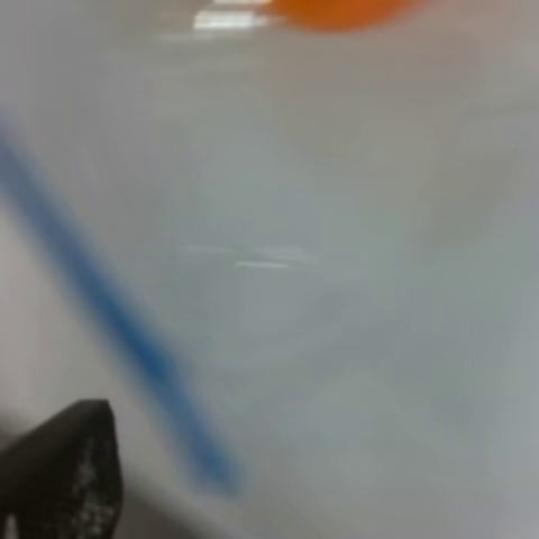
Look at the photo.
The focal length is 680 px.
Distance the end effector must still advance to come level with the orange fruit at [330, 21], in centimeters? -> 18.0 centimeters
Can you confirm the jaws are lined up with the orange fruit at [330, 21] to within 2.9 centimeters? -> No
